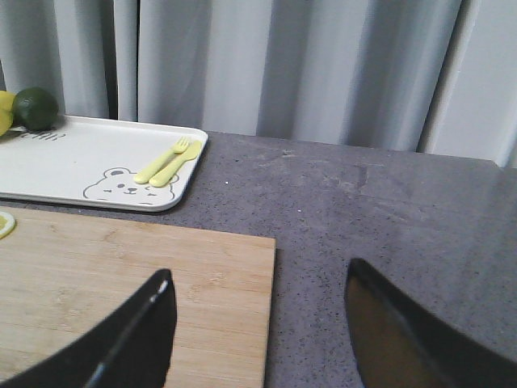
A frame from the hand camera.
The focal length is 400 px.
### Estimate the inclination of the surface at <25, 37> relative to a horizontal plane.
90 deg

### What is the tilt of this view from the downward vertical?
60 deg

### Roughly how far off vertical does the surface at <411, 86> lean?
0 deg

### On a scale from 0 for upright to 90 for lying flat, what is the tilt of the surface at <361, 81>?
1 deg

